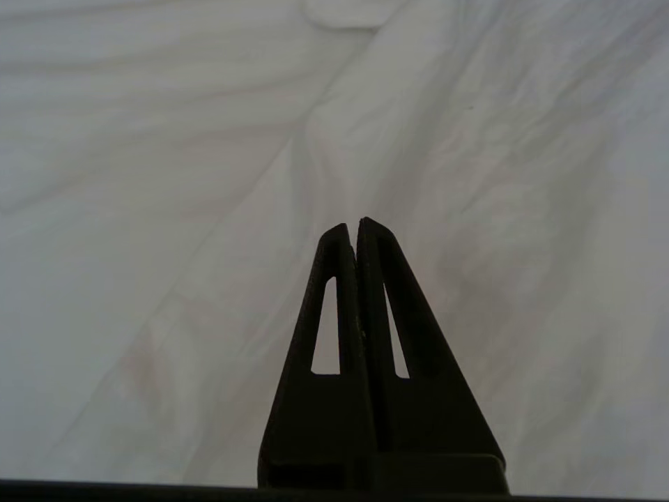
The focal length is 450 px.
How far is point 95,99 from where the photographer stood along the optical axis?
30.3cm

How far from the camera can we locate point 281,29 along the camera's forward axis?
33.3cm

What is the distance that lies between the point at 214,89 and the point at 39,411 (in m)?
0.22

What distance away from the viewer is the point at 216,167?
280mm

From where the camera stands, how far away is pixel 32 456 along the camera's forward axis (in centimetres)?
20.8

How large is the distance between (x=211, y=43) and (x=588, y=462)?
13.10 inches

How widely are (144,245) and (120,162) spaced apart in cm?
6.7

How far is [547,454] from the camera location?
164 millimetres

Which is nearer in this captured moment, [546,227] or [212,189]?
[546,227]

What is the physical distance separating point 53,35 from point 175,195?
177mm

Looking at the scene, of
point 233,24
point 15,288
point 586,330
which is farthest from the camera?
point 233,24

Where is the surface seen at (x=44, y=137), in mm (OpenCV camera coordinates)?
(-188, -74, 287)

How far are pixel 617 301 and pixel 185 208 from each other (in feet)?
0.72

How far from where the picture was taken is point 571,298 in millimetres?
178

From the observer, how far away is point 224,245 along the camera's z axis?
24.6 cm

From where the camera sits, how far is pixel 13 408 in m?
0.22

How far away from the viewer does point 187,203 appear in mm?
267

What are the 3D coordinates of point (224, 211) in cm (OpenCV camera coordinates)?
(-6.4, -2.3, 26.2)

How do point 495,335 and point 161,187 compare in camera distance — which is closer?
point 495,335

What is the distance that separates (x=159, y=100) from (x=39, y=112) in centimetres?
7.9

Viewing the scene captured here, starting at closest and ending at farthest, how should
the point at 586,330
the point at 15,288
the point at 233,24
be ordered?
the point at 586,330, the point at 15,288, the point at 233,24

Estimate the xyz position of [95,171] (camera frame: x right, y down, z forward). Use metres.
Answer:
(-0.149, -0.050, 0.278)

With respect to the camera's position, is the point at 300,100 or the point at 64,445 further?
the point at 300,100
